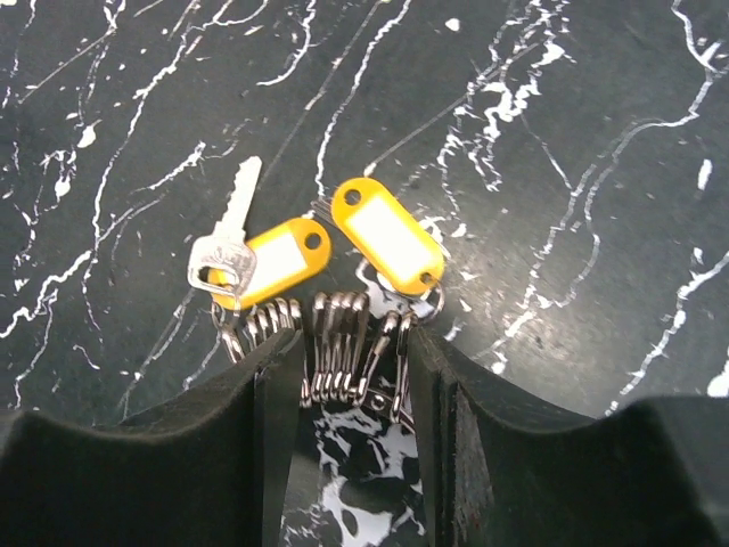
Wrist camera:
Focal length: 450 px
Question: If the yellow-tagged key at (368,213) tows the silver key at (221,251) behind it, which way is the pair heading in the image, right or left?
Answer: right

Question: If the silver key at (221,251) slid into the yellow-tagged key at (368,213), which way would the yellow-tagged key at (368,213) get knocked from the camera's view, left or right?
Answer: right

